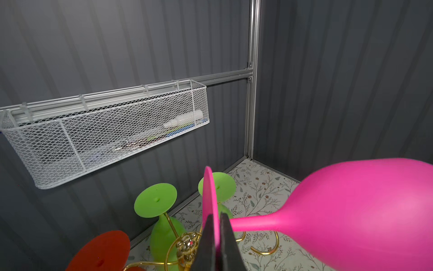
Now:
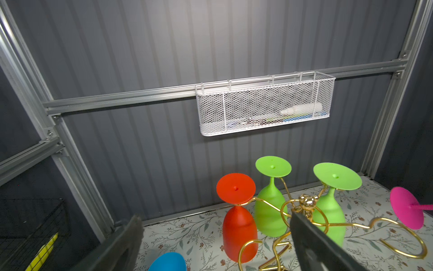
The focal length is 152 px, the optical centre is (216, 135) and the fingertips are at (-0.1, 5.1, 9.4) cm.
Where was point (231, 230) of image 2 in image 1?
out of view
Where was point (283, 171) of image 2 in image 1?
[168, 202]
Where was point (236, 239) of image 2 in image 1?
out of view
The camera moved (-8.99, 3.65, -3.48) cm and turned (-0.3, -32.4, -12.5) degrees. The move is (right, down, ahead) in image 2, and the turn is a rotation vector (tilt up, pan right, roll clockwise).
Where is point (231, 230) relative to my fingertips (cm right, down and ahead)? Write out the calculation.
Same point in image 1: out of view, so can't triangulate
Estimated depth ≈ 31.7 cm
Right of the camera ≈ 3.0 cm
Down from the camera ≈ 18.4 cm
From the fingertips = (right, down, depth) - fingertips = (3.0, 18.4, 31.7) - (-0.1, 5.1, 9.4) = (3.1, 13.3, 22.3) cm
Between the fingers? no
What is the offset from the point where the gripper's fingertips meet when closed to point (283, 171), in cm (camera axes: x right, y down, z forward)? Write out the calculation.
Same point in image 1: (168, 202)
Lens distortion: small
With the camera's turn undone = (168, 202) rotated by (0.3, 32.4, 12.5) degrees = (243, 196)
Shift in x = 243 - 283 = -40 px
Pixels from centre = 243 - 216 = 27 px
Depth = (focal length * move right - pixels from centre * move ahead) / shift = (152 * (-8.99) - 27 * (-3.48)) / (-40) = (-1366.48 - (-93.96)) / (-40) = -1272.52 / (-40) = 31.8 cm
Right of the camera ≈ 14.0 cm
Down from the camera ≈ 7.1 cm
From the fingertips = (right, down, depth) - fingertips = (14.0, 7.1, 31.8) - (-0.1, 5.1, 9.4) = (14.1, 2.0, 22.4) cm
Between the fingers? no
